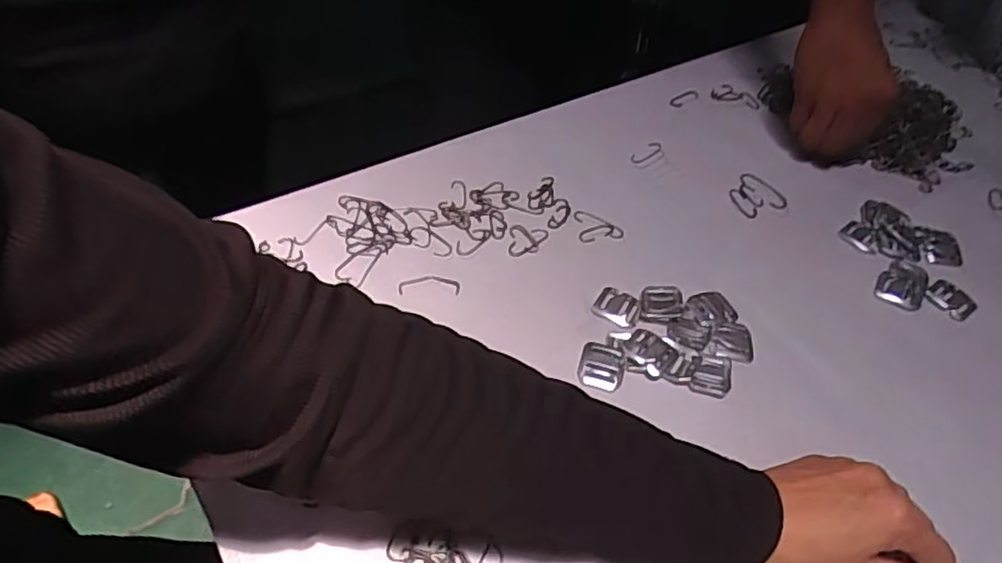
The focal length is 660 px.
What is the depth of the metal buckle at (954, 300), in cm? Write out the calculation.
Edge pixels: (929, 285), (972, 314)
Actual size: about 4.2 cm
Size in the image = sqrt((972 - 929)^2 + (314 - 285)^2) = 52 px
Distance from the camera = focal length * actual size / size in the image = 660 * 4.2 / 52 = 53.3 cm
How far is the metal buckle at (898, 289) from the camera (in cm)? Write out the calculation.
Edge pixels: (878, 275), (925, 293)
Actual size: about 4.1 cm
Size in the image = sqrt((925 - 878)^2 + (293 - 275)^2) = 50 px
Distance from the camera = focal length * actual size / size in the image = 660 * 4.1 / 50 = 54.1 cm
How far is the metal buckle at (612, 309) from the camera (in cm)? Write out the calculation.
Edge pixels: (596, 299), (637, 319)
Actual size: about 3.5 cm
Size in the image = sqrt((637 - 596)^2 + (319 - 299)^2) = 46 px
Distance from the camera = focal length * actual size / size in the image = 660 * 3.5 / 46 = 50.2 cm
